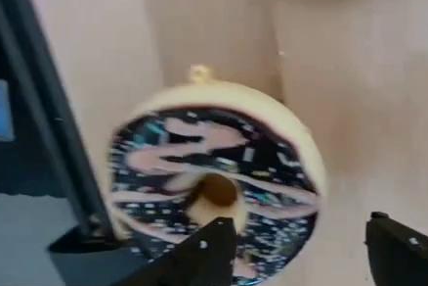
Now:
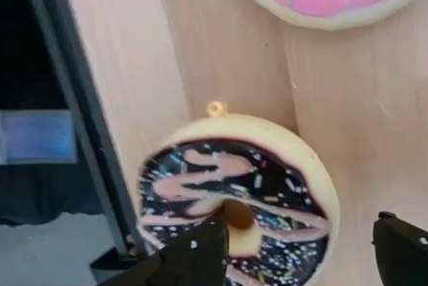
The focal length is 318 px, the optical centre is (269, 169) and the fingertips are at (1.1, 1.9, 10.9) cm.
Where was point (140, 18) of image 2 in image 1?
out of view
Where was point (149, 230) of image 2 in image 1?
[120, 207]
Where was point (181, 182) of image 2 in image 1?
[160, 154]
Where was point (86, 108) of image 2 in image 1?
[37, 69]
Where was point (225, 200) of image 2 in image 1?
[208, 174]
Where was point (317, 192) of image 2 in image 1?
[309, 167]
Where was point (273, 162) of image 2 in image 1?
[265, 134]
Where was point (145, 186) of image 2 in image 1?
[117, 158]
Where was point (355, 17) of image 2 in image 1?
out of view
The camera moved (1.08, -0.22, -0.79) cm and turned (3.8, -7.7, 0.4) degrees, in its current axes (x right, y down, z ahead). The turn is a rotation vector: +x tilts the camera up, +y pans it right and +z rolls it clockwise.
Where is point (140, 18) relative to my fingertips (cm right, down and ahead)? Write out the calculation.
In image 1: out of view, so can't triangulate
Depth: about 13.4 cm
Right of the camera: about -5.5 cm
Down from the camera: about -6.5 cm
From the fingertips = (right, down, depth) - fingertips = (-5.5, -6.5, 13.4) - (1.1, 1.9, 10.9) = (-6.6, -8.4, 2.5) cm
Between the fingers? no
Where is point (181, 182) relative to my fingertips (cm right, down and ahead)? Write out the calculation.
In image 1: (160, 154)
Lens distortion: small
With the camera's turn undone = (160, 154) rotated by (-3.8, 7.7, -0.4) degrees = (206, 176)
Parallax in x = 206 - 181 = 25 px
Pixels from centre = 206 - 269 = -63 px
Depth = (focal length * move right - pixels from centre * move ahead) / parallax = (318 * 1.08 - (-63) * (-0.79)) / 25 = (343.44 - 49.77) / 25 = 293.67 / 25 = 11.7 cm
Right of the camera = (x - centre x) * depth / focal length = (181 - 269) * 11.7 / 318 = -3.2 cm
Down from the camera = (y - centre y) * depth / focal length = (182 - 169) * 11.7 / 318 = 0.5 cm
From the fingertips = (right, down, depth) - fingertips = (-3.2, 0.5, 11.7) - (1.1, 1.9, 10.9) = (-4.3, -1.4, 0.8) cm
Between the fingers? maybe
